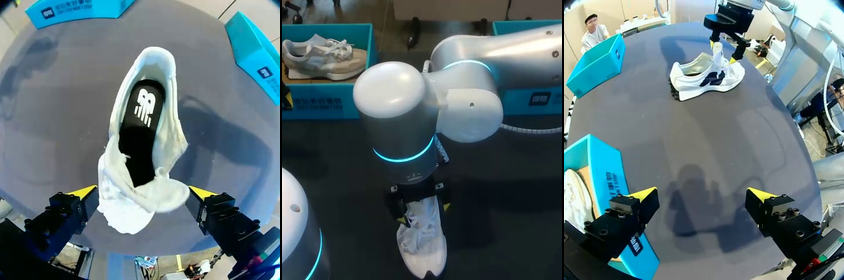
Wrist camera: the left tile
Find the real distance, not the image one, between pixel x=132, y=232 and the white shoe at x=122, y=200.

Approx. 6.8 centimetres

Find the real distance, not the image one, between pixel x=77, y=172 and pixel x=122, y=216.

Approx. 12.3 centimetres

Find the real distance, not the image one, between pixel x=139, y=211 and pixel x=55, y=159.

Approx. 19.3 centimetres

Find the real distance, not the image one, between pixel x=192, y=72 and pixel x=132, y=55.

Approx. 14.4 centimetres

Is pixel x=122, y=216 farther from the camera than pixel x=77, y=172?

No

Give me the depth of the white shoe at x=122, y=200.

Approx. 15.3 centimetres

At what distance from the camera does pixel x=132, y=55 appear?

Approx. 22.7 centimetres

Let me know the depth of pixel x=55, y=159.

Approx. 20.8 centimetres

